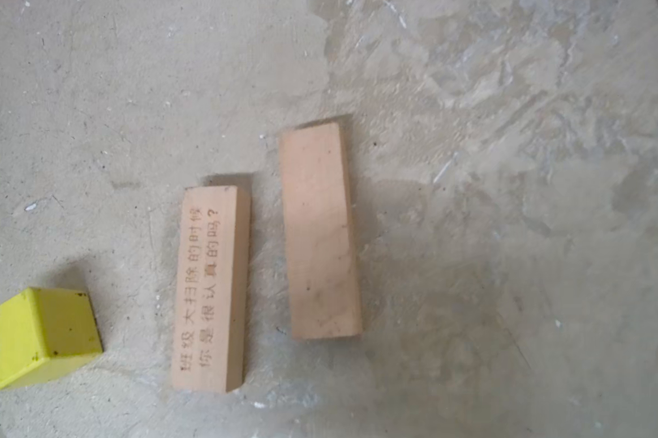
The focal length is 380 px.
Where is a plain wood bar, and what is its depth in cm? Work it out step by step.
Position in the image: (319, 228)
Edges: (310, 125), (328, 338)
Apparent size = √((328 - 310)² + (338 - 125)²) = 214 px
Real size ≈ 7.5 cm
Depth = focal length · real size / apparent size = 380 · 7.5 / 214 = 13.3 cm
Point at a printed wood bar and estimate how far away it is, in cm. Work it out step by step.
Position in the image: (210, 287)
Edges: (176, 286), (247, 290)
Apparent size = √((247 - 176)² + (290 - 286)²) = 71 px
Real size ≈ 2.8 cm
Depth = focal length · real size / apparent size = 380 · 2.8 / 71 = 15.0 cm
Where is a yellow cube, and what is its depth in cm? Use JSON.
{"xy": [37, 337], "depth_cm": 14.7}
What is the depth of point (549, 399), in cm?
12.9
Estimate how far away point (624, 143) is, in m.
0.134
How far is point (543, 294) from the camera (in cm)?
13.4
